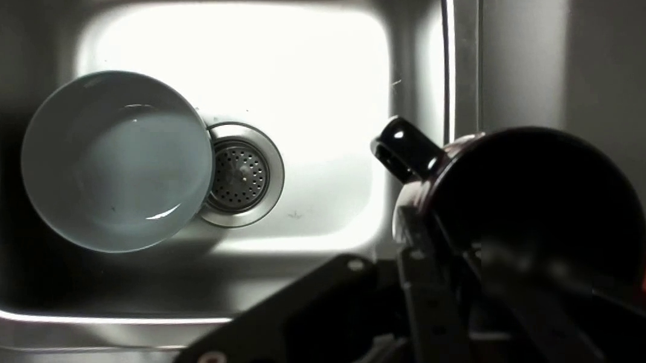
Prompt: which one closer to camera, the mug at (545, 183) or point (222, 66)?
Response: The mug at (545, 183) is closer to the camera.

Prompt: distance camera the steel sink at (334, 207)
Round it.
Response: The camera is 20 in from the steel sink at (334, 207).

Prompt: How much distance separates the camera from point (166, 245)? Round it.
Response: Roughly 20 in from the viewpoint.

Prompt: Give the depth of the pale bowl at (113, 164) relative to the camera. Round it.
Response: The pale bowl at (113, 164) sits about 20 in away.

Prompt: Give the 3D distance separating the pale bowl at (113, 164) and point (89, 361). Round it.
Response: I'd say 9 in.

